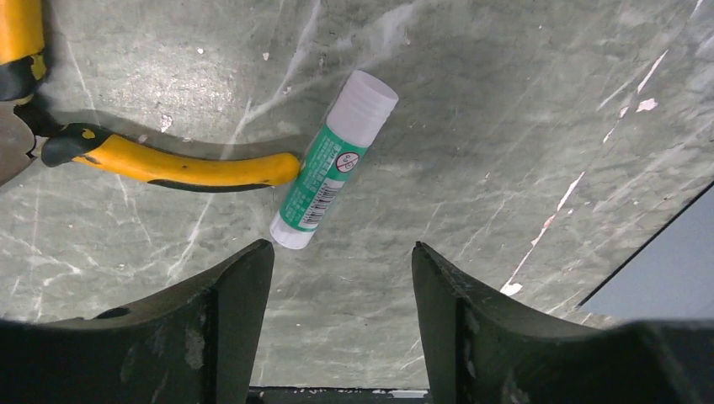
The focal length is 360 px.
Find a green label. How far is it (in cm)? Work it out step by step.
Pixel: (333, 157)
Endpoints: (301, 171), (336, 192)
Size in the image = √((336 − 301)² + (192 − 171)²) = 41 px
Actual size ≈ 1.7 cm
Depth = focal length × actual size ÷ size in the image = 360 × 1.7 ÷ 41 = 14.9 cm
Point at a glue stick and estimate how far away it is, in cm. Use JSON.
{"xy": [365, 103], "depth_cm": 13.6}
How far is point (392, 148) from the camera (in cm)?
16.1
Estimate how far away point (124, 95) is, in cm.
13.6
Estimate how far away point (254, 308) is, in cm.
12.4
